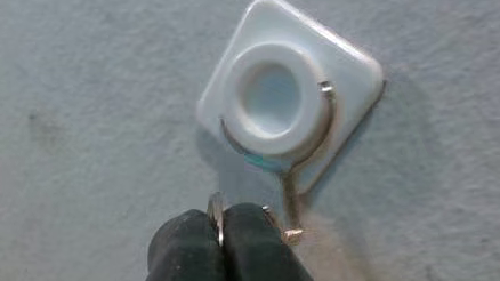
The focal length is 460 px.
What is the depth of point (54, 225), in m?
0.21
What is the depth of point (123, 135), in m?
0.17
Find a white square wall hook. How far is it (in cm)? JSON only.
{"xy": [266, 105], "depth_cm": 12.2}
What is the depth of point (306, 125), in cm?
11.5
